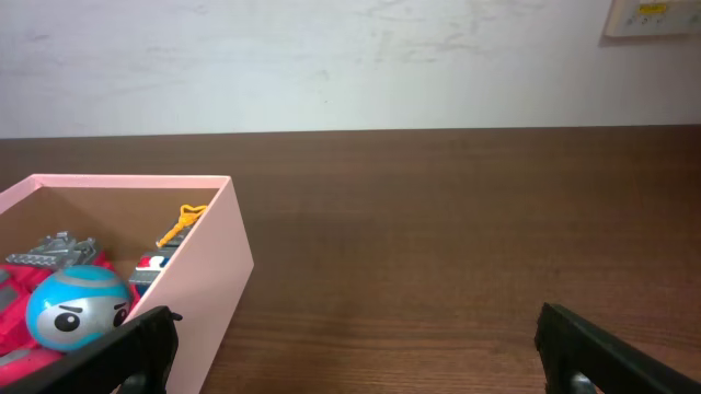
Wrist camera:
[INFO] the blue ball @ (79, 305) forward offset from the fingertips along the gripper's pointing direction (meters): 0.105
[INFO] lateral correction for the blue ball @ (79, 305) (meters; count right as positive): -0.175
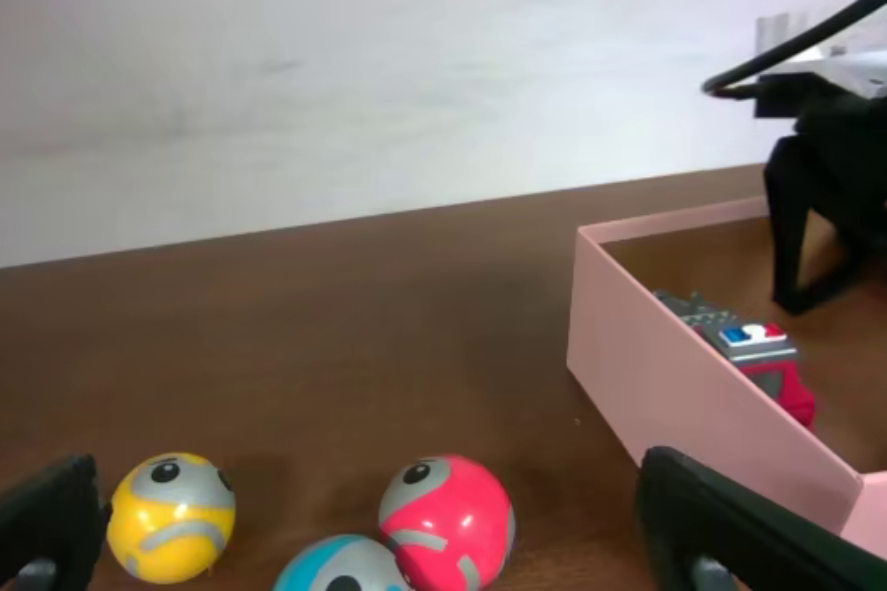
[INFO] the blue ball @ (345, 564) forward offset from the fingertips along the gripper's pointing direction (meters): 0.067
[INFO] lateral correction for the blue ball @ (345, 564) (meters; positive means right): -0.011
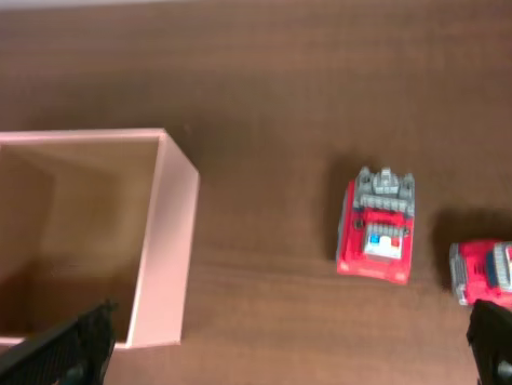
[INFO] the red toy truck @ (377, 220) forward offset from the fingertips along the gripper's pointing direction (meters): 0.203
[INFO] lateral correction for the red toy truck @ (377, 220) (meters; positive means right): 0.084
